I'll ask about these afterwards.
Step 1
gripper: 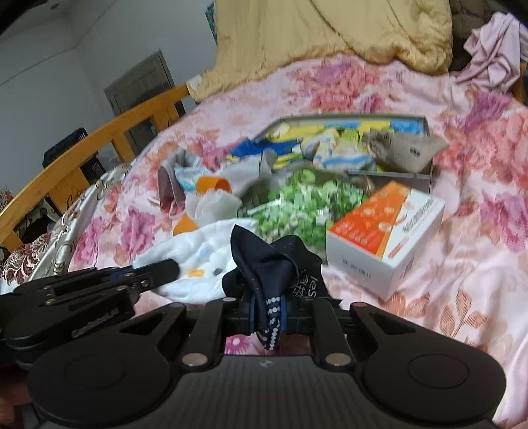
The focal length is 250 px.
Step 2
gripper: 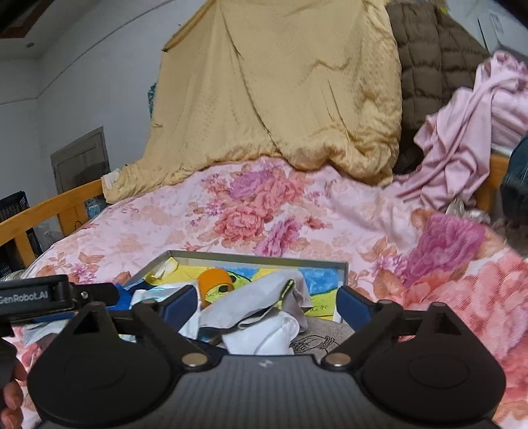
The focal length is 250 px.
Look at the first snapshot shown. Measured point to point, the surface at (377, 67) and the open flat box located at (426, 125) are 409 millimeters apart.
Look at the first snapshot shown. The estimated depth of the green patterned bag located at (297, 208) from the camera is 261 millimeters.
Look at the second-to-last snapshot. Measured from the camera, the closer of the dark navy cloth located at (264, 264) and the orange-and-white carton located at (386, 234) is the dark navy cloth.
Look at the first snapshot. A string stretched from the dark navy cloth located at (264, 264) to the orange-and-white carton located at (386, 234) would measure 129 millimeters.
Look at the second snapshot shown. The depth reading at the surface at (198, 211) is 638 millimeters.
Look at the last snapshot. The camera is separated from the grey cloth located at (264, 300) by 213 millimeters.
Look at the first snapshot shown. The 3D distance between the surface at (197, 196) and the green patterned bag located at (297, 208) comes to 105 millimeters.
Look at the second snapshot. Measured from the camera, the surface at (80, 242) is 439 millimeters away.
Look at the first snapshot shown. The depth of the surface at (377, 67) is 606 millimeters.
